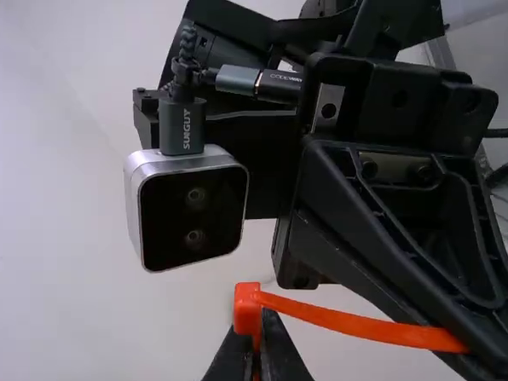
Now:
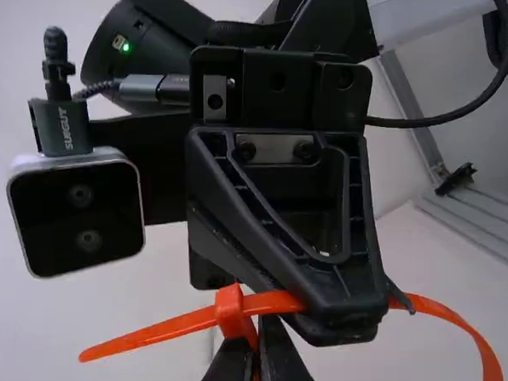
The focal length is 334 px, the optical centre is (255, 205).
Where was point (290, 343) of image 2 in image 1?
on the gripper
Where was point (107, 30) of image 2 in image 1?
moved
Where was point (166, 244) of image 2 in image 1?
hidden
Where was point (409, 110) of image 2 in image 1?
hidden
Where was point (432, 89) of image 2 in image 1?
[485, 79]
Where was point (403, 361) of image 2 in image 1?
[426, 356]
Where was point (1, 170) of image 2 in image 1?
[48, 134]
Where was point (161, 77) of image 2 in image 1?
moved
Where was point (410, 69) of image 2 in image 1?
[463, 56]
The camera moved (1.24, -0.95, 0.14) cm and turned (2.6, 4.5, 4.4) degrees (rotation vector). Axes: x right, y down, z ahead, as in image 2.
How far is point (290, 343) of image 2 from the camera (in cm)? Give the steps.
Match in image 1: it moves with the camera, so can't triangulate
Depth ≈ 7.1 cm
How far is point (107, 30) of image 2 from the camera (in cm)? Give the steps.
Match in image 1: it moved, so can't triangulate
Depth ≈ 17.7 cm
